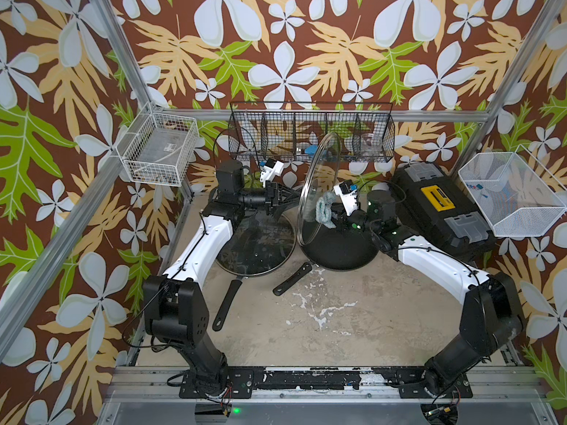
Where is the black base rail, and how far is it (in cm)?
(410, 382), 75.5 cm
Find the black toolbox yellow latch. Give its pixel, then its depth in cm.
(451, 217), 90.4 cm
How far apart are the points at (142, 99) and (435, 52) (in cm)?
94.1
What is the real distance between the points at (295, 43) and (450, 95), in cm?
55.2
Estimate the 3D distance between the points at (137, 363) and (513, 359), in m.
1.152
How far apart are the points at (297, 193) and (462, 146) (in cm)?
79.4
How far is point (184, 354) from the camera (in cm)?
53.9
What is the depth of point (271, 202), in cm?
66.3
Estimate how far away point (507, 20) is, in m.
0.751
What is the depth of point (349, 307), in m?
0.906
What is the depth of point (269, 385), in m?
0.756
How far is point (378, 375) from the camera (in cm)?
77.6
